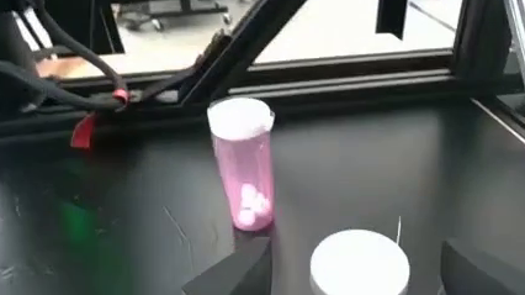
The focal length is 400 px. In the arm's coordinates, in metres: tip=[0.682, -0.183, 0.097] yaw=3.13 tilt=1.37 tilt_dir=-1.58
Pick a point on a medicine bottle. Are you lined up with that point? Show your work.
Medicine bottle: at (359, 259)
Where the gripper would land if lowered straight down: (359, 254)
Error right in the image ≈ 0.000 m
Error up in the image ≈ -0.003 m
Image right, in the arm's axes = (cos(yaw), sin(yaw)) = (cos(3.13), sin(3.13)) = (-1.000, 0.012)
Image up, in the arm's axes = (-sin(yaw), cos(yaw)) = (-0.012, -1.000)
Move = error right × image right + error up × image up = 0.000 × (-1.000, 0.012) + (-0.003) × (-0.012, -1.000) = (0.000, 0.003) m
New position = tip + move = (0.682, -0.183) + (0.000, 0.003) = (0.682, -0.180) m
Length of the move = √(0.000² + 0.003²) = 0.003 m
Lined up (within 0.02 m)? 0.003 < 0.02, so yes
